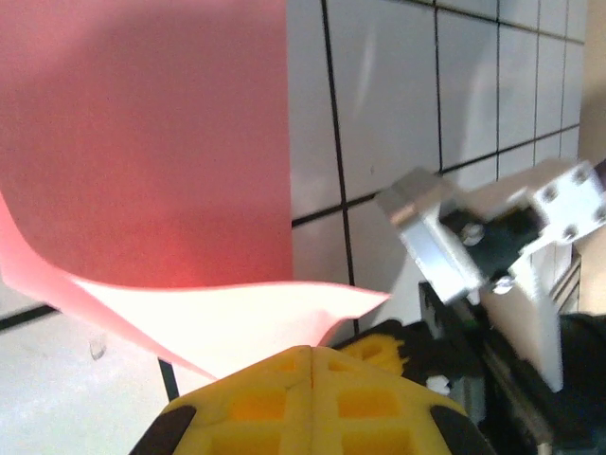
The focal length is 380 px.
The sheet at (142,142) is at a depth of 11.5cm.
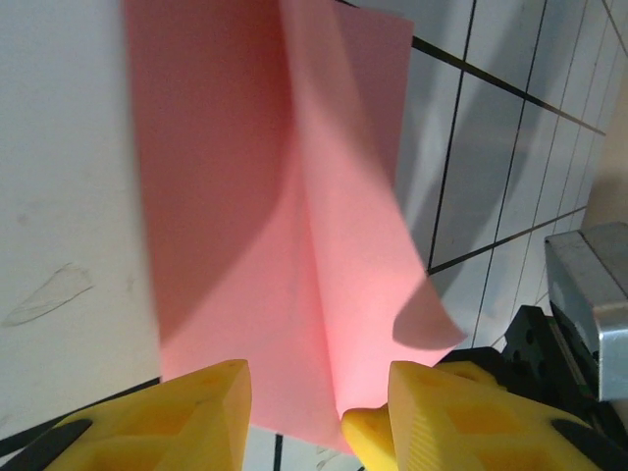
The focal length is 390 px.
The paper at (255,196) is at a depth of 10.6cm.
